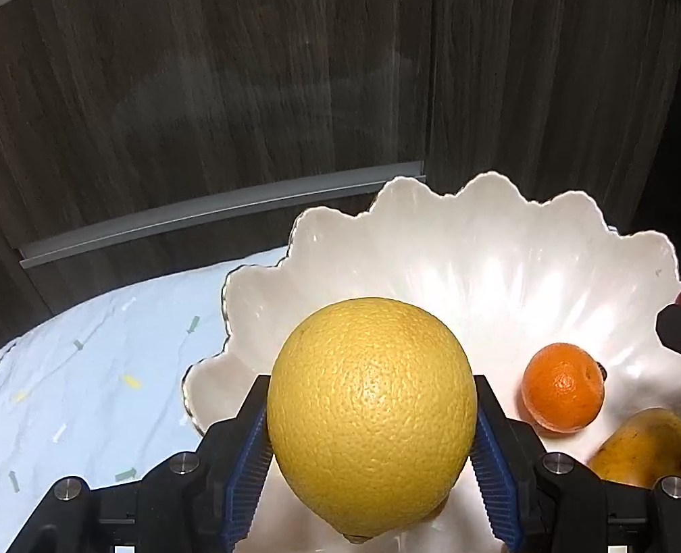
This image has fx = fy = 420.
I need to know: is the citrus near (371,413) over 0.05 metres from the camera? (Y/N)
Y

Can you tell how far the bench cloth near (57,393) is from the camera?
0.231 metres

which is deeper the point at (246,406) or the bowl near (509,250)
the bowl near (509,250)

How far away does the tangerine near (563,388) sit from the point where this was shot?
0.172 metres

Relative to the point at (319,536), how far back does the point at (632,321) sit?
0.059 metres

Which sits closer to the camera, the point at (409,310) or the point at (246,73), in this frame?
the point at (409,310)

